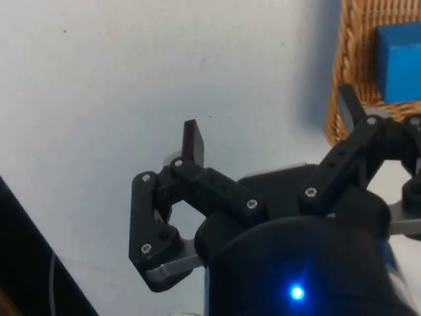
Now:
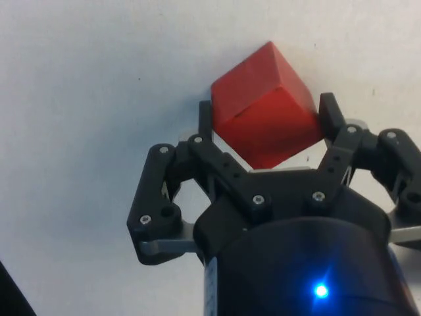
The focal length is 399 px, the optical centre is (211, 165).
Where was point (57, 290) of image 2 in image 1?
[28, 173]
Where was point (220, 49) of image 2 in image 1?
out of view
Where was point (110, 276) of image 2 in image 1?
[62, 151]
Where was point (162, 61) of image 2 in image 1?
out of view
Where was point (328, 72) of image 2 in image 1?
out of view
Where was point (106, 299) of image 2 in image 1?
[70, 180]
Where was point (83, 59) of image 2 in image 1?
out of view
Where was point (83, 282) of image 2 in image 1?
[44, 160]
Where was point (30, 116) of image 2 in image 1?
out of view
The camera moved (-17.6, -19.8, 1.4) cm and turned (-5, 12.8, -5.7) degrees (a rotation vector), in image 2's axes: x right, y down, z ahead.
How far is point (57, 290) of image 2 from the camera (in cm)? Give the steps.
In image 1: (28, 173)
Lens distortion: small
With the camera's turn undone = (28, 173) rotated by (5, -12.8, 5.7) degrees = (-94, 111)
Shift in y = 111 - 290 = -179 px
Pixels from centre = 111 - 165 = -54 px
Depth = (focal length * move down - pixels from centre * move ahead) / shift = (399 * (-19.8) - (-54) * 1.4) / (-179) = (-7900.2 - (-75.6)) / (-179) = -7824.6 / (-179) = 43.7 cm
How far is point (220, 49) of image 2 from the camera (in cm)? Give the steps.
In image 1: out of view, so can't triangulate
Depth by eye: about 25.2 cm
